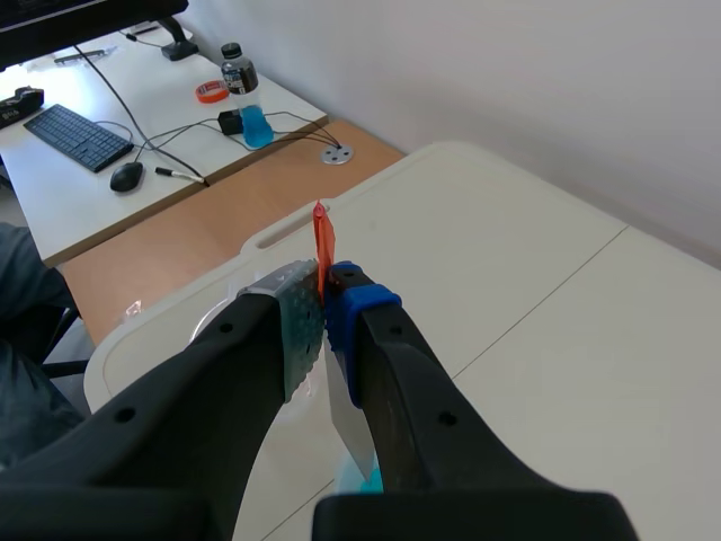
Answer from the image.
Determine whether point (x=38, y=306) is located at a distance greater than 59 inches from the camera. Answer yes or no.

no

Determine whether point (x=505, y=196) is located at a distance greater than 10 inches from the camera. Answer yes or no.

yes

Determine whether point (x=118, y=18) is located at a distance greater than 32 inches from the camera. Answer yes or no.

yes

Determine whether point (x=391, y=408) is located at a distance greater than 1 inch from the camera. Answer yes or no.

yes

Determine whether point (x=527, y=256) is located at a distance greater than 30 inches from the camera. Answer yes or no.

no

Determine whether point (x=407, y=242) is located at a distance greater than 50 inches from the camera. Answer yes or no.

no

